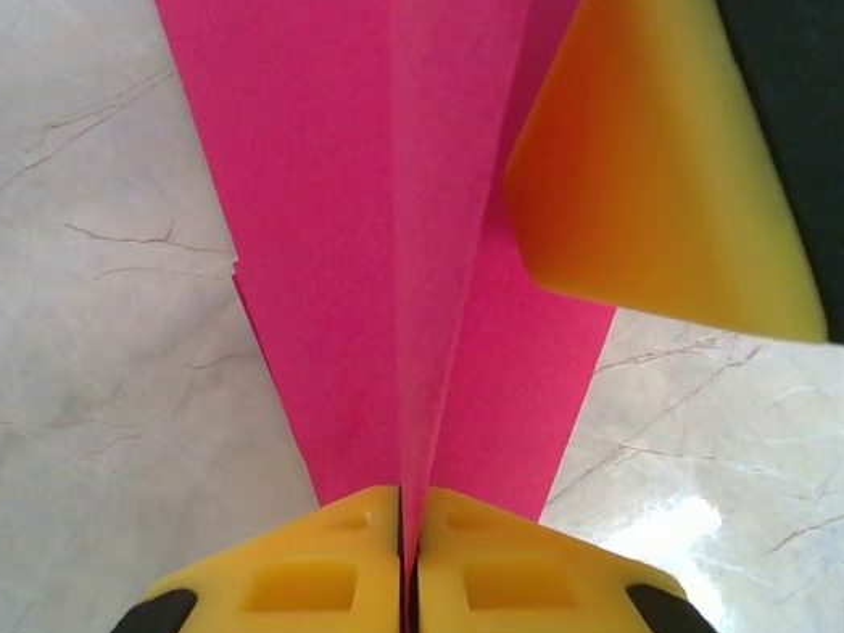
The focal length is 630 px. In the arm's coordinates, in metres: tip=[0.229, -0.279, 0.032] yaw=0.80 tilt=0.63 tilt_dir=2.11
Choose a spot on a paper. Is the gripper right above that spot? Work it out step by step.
Paper: pixel (332, 168)
Going straight down, the gripper lands at: (390, 501)
Gap right in the image: about -0.011 m
Gap up in the image: about 0.056 m
Image right, in the arm's axes = (cos(yaw), sin(yaw)) = (cos(0.80), sin(0.80)) = (0.697, 0.717)
Image up, in the arm's axes = (-sin(yaw), cos(yaw)) = (-0.717, 0.697)
Move = gap right * image right + gap up * image up = -0.011 * (0.697, 0.717) + 0.056 * (-0.717, 0.697) = (-0.048, 0.031) m
New position = tip + move = (0.229, -0.279) + (-0.048, 0.031) = (0.181, -0.248) m
Length of the move = sqrt((-0.048)^2 + 0.031^2) = 0.057 m
Lined up (within 0.02 m)? 0.057 >= 0.02, so no
